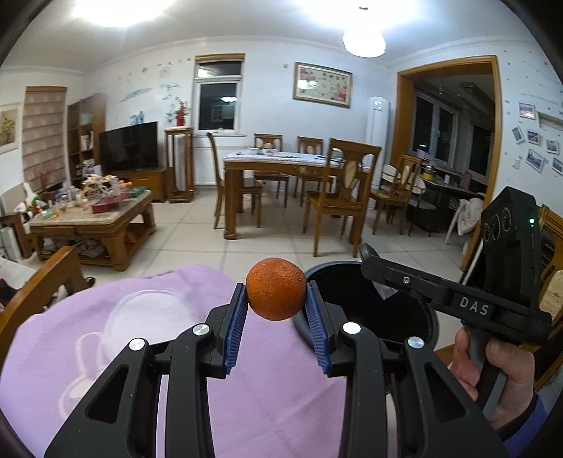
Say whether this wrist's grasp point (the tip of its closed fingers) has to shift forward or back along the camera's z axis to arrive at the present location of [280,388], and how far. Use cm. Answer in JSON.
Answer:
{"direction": "forward", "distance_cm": 7.1}

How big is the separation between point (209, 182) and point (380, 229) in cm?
285.1

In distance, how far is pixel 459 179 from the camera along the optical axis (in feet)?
10.340

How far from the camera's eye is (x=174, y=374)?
0.055 m

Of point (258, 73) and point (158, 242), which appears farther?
point (258, 73)

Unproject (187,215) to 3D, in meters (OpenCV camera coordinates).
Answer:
(-1.182, -0.282, 2.673)

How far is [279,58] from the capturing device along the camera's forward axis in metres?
2.743

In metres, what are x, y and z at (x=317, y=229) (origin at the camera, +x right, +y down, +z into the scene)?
(0.366, -0.064, 1.941)

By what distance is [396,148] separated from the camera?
321.9 centimetres

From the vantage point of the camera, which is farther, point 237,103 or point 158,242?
point 237,103

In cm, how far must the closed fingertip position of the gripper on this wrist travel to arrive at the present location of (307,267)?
171.7

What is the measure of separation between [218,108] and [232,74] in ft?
2.206

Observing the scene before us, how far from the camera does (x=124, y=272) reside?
4.865ft

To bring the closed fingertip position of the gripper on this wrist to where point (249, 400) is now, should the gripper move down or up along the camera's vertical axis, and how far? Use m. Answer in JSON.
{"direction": "down", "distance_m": 0.142}

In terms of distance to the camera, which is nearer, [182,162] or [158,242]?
[158,242]

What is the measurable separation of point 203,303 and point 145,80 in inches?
169.04

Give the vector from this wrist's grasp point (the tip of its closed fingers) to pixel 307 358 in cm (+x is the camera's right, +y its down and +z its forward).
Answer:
(3.8, 11.6, 10.7)

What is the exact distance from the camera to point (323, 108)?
10.486ft

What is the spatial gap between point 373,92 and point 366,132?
2.815 feet

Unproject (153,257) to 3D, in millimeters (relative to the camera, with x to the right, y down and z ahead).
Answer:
(-1134, 183, 1756)

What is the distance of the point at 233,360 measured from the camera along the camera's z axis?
0.247 ft

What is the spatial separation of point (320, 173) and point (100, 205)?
2040 millimetres

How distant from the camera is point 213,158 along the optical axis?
2116mm

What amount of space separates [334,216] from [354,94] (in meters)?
2.336

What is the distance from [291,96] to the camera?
3.081 metres
